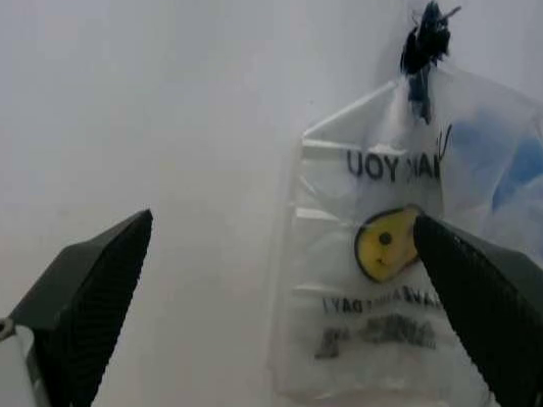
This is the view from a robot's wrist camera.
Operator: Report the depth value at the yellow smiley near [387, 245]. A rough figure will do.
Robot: 0.47 m
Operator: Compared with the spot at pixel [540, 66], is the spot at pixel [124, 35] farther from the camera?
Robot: no
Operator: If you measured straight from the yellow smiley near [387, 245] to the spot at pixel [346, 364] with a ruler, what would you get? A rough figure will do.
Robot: 0.14 m
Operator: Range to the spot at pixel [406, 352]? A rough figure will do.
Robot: 0.51 m
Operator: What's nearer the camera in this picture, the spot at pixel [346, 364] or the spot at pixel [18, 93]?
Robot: the spot at pixel [18, 93]
